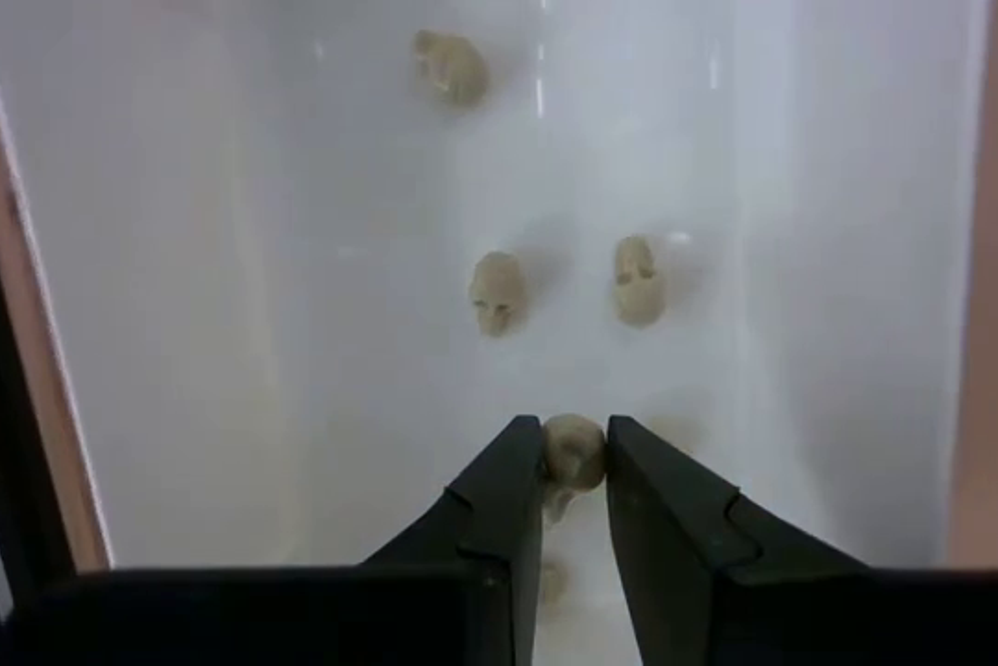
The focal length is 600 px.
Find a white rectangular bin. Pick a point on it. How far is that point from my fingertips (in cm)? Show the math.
Where the fingertips would meet: at (576, 443), depth ~ 11.0 cm
White rectangular bin: at (257, 278), depth ~ 15.2 cm
Ahead = object depth - fingertip depth = 15.2 - 11.0 = 4.2 cm
Right of the fingertips ~ -7.7 cm
Down from the fingertips ~ -3.4 cm
Straight-line distance = sqrt(ahead**2 + right**2 + down**2) = sqrt(4.2**2 + (-7.7)**2 + (-3.4)**2) = 9.4 cm
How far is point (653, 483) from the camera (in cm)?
7.8
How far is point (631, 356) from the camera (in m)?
0.146
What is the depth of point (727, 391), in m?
0.146
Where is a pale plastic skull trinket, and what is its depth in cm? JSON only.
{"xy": [570, 446], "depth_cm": 10.4}
